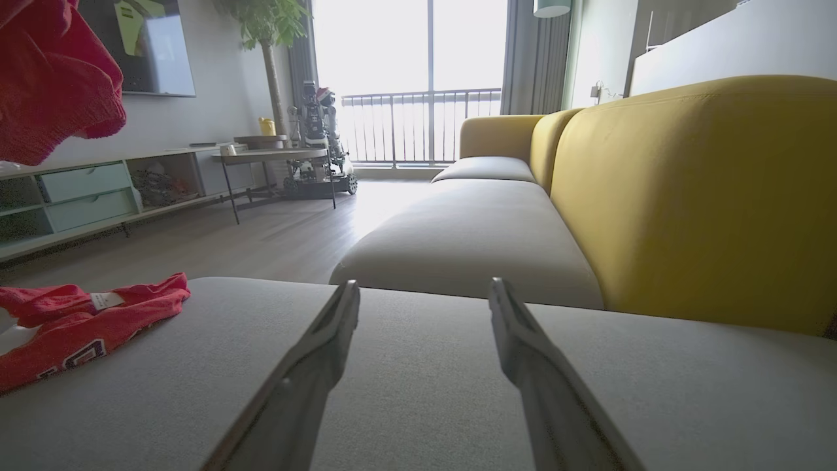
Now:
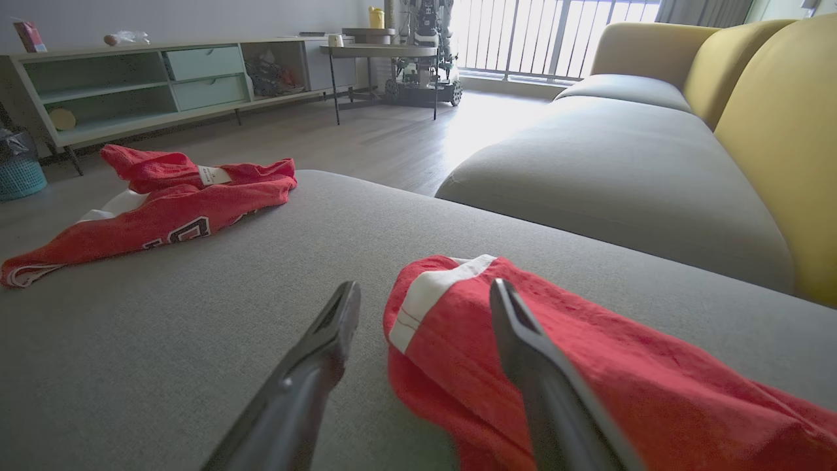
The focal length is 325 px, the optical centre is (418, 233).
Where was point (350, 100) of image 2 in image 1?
[249, 199]
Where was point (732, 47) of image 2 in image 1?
[549, 130]
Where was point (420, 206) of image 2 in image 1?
[306, 294]
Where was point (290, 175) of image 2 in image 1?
[183, 287]
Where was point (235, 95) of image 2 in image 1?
[121, 209]
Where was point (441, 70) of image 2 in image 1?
[334, 166]
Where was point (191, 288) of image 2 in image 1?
[91, 405]
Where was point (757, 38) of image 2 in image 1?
[562, 123]
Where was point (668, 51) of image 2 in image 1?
[512, 135]
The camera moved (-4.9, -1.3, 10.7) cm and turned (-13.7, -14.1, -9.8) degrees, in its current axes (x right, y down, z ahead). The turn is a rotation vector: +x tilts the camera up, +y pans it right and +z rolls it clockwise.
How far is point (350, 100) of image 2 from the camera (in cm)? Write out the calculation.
Same point in image 1: (249, 199)
Lens distortion: small
Corrected for the turn = (249, 199) rotated by (13.7, 14.1, 9.8) degrees = (348, 102)
Parallax in x = 348 - 350 = -2 px, too small to triangulate
Depth: about 257.6 cm
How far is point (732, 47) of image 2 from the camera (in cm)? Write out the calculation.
Same point in image 1: (549, 130)
Lens distortion: too large to triangulate
Depth: about 107.5 cm
